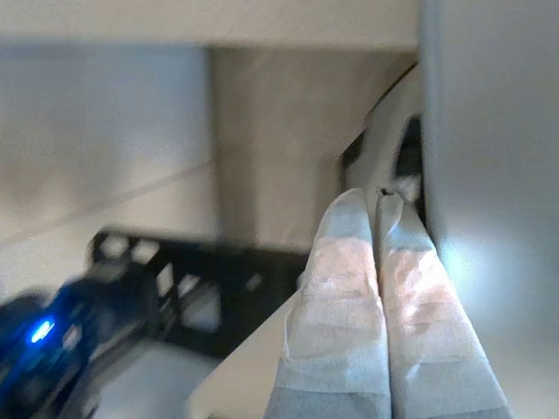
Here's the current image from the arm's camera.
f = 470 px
1. From this vantage point, how far off is the spot at pixel (90, 0)? Reply in plain English.
Approximately 46.1 cm.
2. Which of the spot at pixel (96, 17) and the spot at pixel (388, 25) is at the greater distance from the camera? Reply in plain English.
The spot at pixel (96, 17) sits farther back.
3. What is the depth value of the spot at pixel (233, 26)? Reply in plain English.
Maybe 40.2 cm.
4. Camera distance of the spot at pixel (167, 2)? Reply in plain English.
About 42.3 cm.
